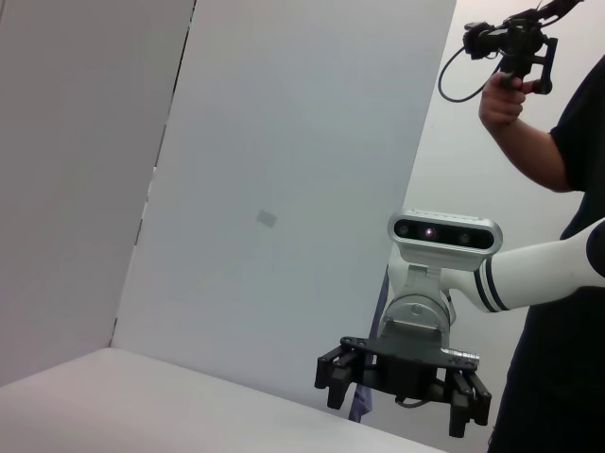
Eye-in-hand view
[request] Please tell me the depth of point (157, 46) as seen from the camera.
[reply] About 83.6 cm.
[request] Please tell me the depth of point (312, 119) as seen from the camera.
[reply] About 88.6 cm.
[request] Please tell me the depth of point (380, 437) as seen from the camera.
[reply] About 80.8 cm.
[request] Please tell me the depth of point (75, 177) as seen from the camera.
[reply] About 71.2 cm.
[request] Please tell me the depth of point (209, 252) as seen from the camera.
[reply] About 90.4 cm.
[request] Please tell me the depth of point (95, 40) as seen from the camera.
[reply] About 69.0 cm.
